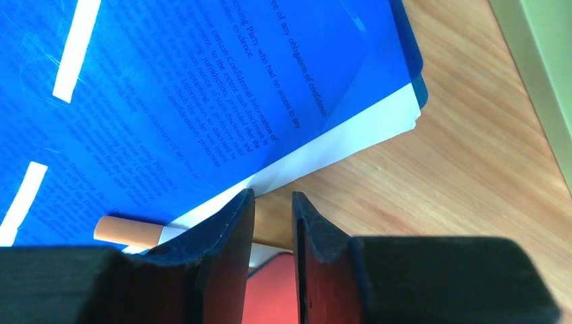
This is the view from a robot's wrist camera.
Which of the orange pen near column 128, row 231 and the spot at column 547, row 280 is at the front, depth-wise? Return JSON. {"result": "orange pen near column 128, row 231"}
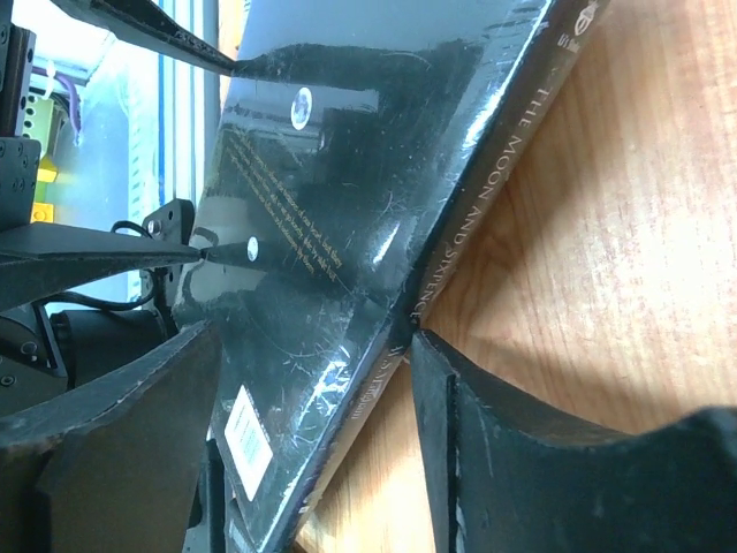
Which of the spot at column 50, row 281 and the spot at column 343, row 379 is at the front, depth-wise? Return JSON. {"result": "spot at column 343, row 379"}
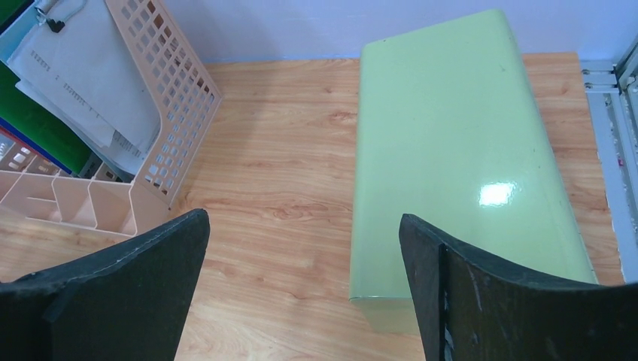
Which of the cabinet near column 451, row 150 and the spot at column 596, row 119 is at the front, depth-wise? Return JSON. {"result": "cabinet near column 451, row 150"}
